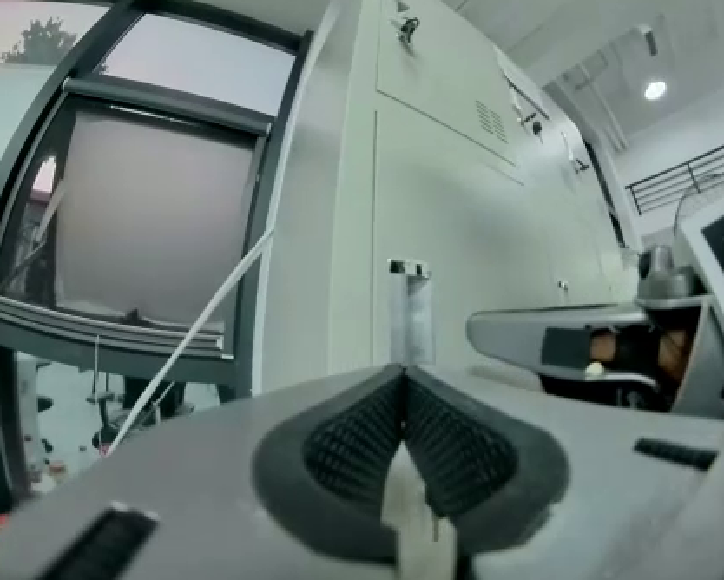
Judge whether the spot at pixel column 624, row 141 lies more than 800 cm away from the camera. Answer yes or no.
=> no
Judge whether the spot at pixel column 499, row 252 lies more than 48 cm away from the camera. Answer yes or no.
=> no
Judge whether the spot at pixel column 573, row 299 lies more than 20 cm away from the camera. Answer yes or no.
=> yes
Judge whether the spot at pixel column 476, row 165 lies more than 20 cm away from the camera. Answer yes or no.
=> yes
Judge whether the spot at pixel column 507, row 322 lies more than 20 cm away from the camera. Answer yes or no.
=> no
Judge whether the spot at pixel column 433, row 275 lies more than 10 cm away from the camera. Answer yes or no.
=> yes
